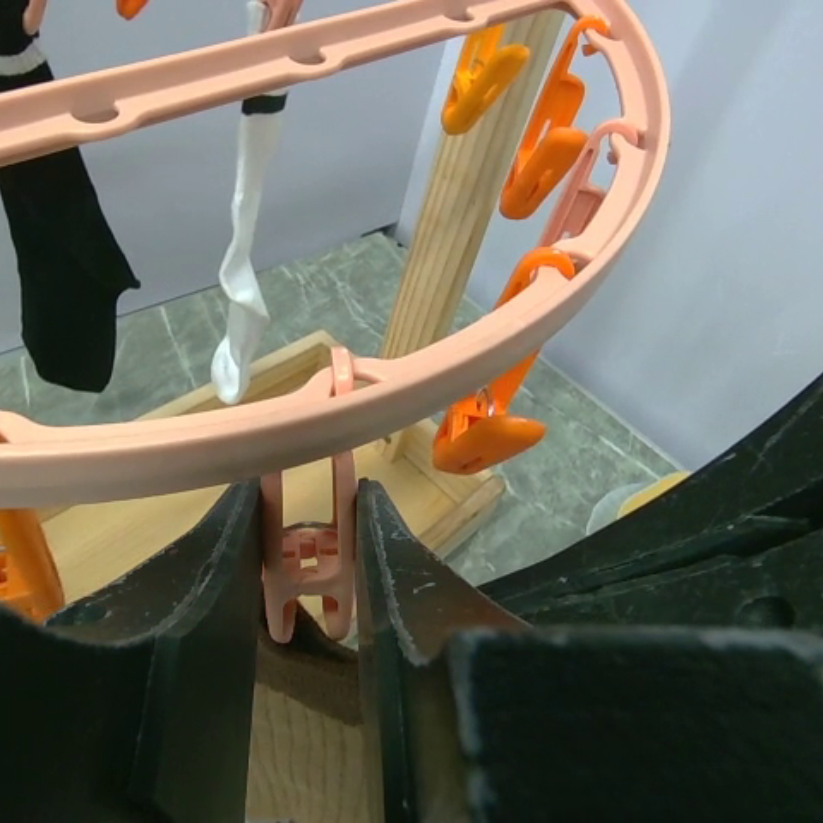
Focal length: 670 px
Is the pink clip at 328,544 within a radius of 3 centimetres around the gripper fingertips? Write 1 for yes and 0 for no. 1
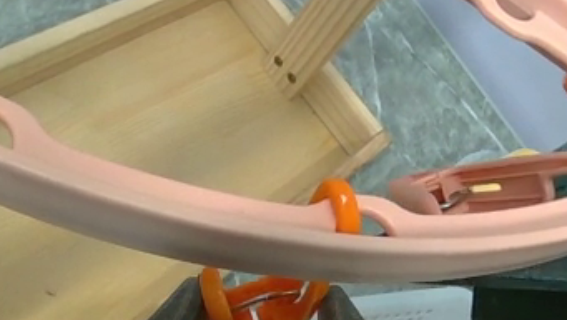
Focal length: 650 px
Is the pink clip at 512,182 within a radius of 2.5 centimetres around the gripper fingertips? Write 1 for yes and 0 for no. 0
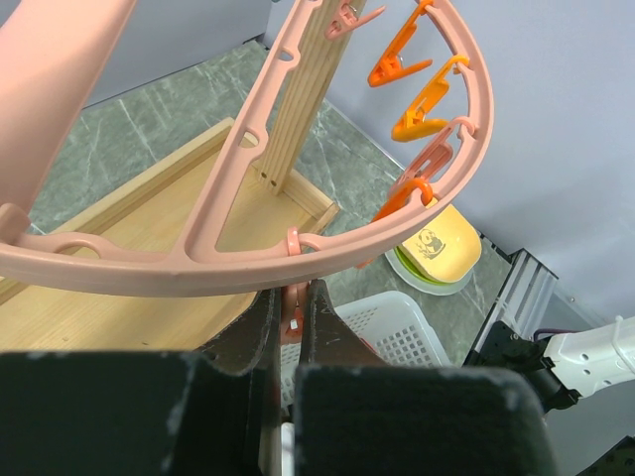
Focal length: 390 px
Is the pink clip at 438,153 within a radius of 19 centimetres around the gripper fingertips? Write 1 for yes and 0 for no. 1
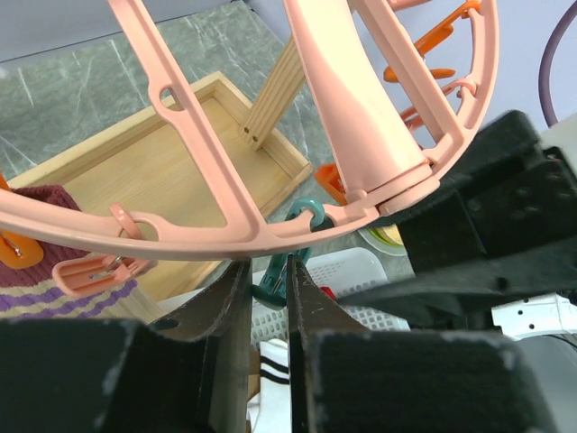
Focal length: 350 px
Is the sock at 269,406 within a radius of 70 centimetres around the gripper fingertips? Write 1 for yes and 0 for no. 1
